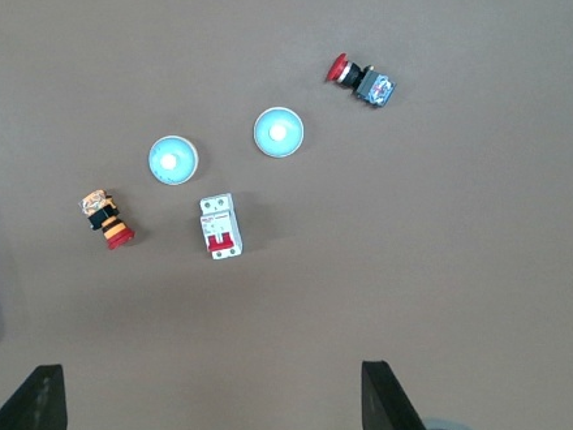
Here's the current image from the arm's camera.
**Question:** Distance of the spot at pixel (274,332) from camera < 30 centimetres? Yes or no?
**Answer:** No.

